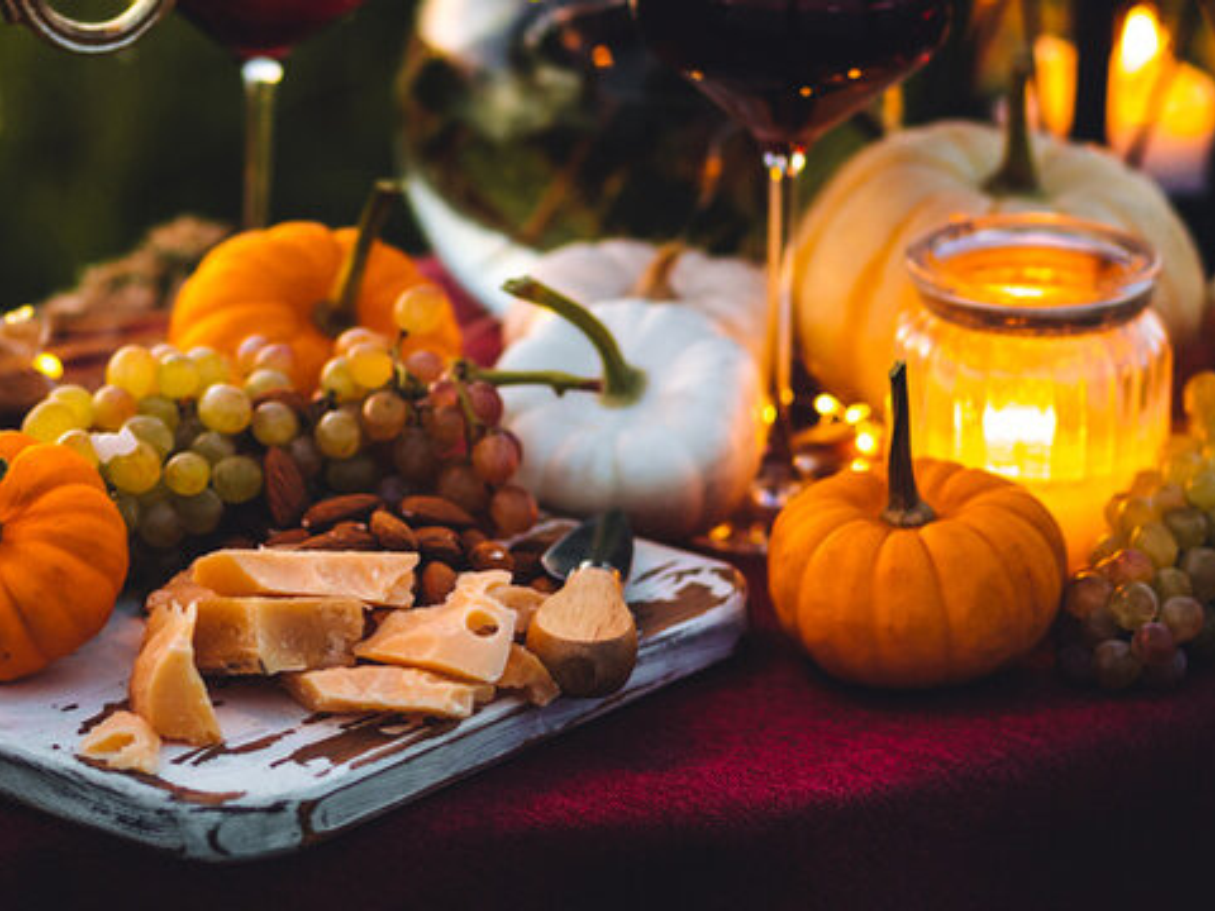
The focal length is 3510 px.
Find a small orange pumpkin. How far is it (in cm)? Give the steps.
Pixel: (915, 568)
Opposite edges: (770, 568), (1064, 570)
Size in pixels = √((1064 − 770)² + (570 − 568)²) = 294 px
Real size ≈ 8.6 cm
Distance from the camera = focal length × real size ÷ size in pixels = 3510 × 8.6 ÷ 294 = 102.7 cm
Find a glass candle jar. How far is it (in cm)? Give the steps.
Pixel: (1039, 360)
Opposite edges: (978, 218), (1102, 535)
Size in pixels = √((1102 − 978)² + (535 − 218)²) = 340 px
Real size ≈ 10.8 cm
Distance from the camera = focal length × real size ÷ size in pixels = 3510 × 10.8 ÷ 340 = 111.5 cm
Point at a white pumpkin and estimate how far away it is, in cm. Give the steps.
Pixel: (937, 198)
Opposite edges: (796, 274), (1170, 203)
Size in pixels = √((1170 − 796)² + (274 − 203)²) = 381 px
Real size ≈ 13.6 cm
Distance from the camera = focal length × real size ÷ size in pixels = 3510 × 13.6 ÷ 381 = 125.3 cm
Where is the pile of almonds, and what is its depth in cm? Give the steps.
Pixel: (413, 535)
Opposite edges: (274, 532), (555, 583)
Size in pixels = √((555 − 274)² + (583 − 532)²) = 286 px
Real size ≈ 8.6 cm
Distance from the camera = focal length × real size ÷ size in pixels = 3510 × 8.6 ÷ 286 = 105.5 cm
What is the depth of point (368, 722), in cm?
97.9
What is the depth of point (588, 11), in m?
1.352
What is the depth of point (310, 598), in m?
1.003
